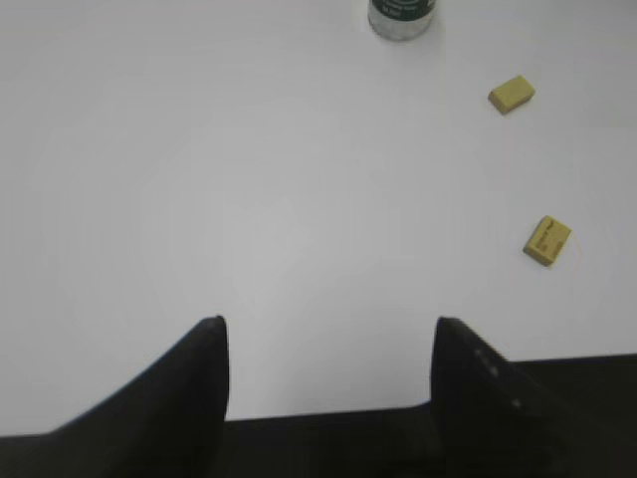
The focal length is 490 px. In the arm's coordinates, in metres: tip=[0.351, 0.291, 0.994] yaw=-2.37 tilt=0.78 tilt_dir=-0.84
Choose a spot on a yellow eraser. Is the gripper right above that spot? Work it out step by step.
Yellow eraser: at (516, 92)
Where the gripper would land: (307, 404)
Offset right in the image: about 0.170 m
Offset up in the image: about 0.246 m
Image right, in the arm's axes = (cos(yaw), sin(yaw)) = (cos(-2.37), sin(-2.37)) = (-0.717, -0.697)
Image up, in the arm's axes = (-sin(yaw), cos(yaw)) = (0.697, -0.717)
Move = offset right * image right + offset up * image up = 0.170 * (-0.717, -0.697) + 0.246 * (0.697, -0.717) = (0.050, -0.295) m
Goal = tip + move = (0.351, 0.291) + (0.050, -0.295) = (0.401, -0.004) m
Distance to move = sqrt(0.050^2 + (-0.295)^2) = 0.299 m
Lined up (within 0.02 m)? 0.299 >= 0.02, so no
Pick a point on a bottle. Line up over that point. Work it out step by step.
Bottle: at (399, 20)
Where the gripper would land: (307, 404)
Offset right in the image: about 0.074 m
Offset up in the image: about 0.308 m
Image right, in the arm's axes = (cos(yaw), sin(yaw)) = (cos(-2.37), sin(-2.37)) = (-0.717, -0.697)
Image up, in the arm's axes = (-sin(yaw), cos(yaw)) = (0.697, -0.717)
Move = offset right * image right + offset up * image up = 0.074 * (-0.717, -0.697) + 0.308 * (0.697, -0.717) = (0.162, -0.272) m
Goal = tip + move = (0.351, 0.291) + (0.162, -0.272) = (0.513, 0.019) m
Distance to move = sqrt(0.162^2 + (-0.272)^2) = 0.317 m
Lined up already (within 0.02 m)? 0.317 >= 0.02, so no
